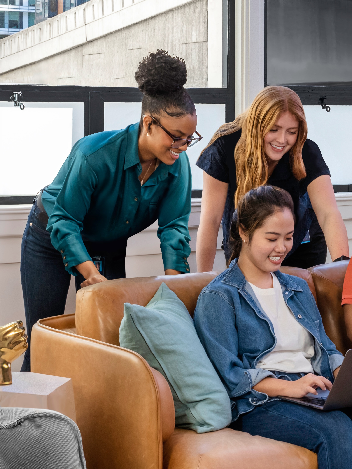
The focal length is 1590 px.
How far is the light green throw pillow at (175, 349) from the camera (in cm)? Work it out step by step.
Endpoints: (127, 302), (201, 433)
Actual size ≈ 36.4 cm
Apparent size = √((201 - 127)² + (433 - 302)²) = 150 px
Distance = focal length × actual size / apparent size = 1590 × 36.4 / 150 = 385.8 cm
